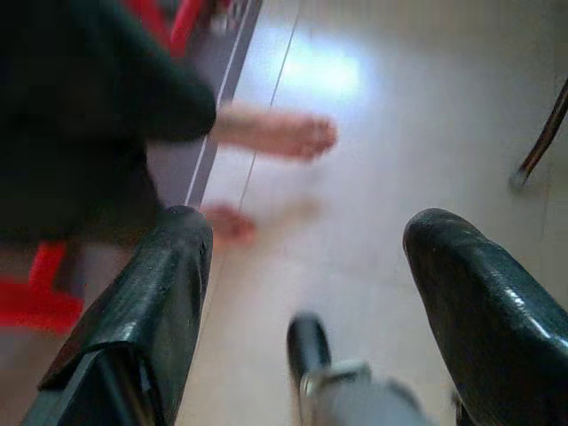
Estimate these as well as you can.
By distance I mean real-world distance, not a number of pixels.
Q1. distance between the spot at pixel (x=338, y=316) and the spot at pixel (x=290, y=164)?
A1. Approx. 31.0 cm

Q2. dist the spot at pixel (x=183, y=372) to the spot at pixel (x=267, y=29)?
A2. Approx. 85.8 cm

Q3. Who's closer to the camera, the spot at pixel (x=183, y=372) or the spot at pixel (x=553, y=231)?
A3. The spot at pixel (x=183, y=372)

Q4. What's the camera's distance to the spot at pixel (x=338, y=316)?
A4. Approx. 64.7 cm

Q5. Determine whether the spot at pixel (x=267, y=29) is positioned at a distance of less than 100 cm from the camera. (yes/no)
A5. Yes

